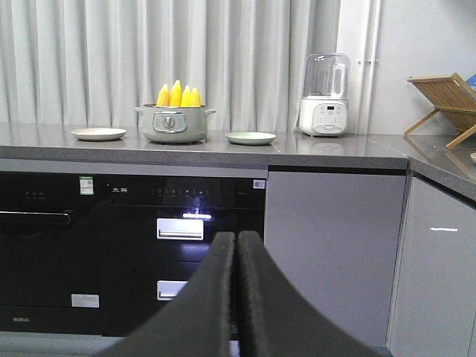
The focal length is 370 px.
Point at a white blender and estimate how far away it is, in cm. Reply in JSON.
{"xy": [324, 104], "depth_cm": 159.9}
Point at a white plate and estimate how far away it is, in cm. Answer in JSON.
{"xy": [245, 137], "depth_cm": 136.3}
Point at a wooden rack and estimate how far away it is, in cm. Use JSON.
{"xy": [451, 97], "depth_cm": 147.5}
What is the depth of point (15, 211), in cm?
128.9
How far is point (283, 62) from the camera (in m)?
1.754
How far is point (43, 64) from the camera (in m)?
1.795
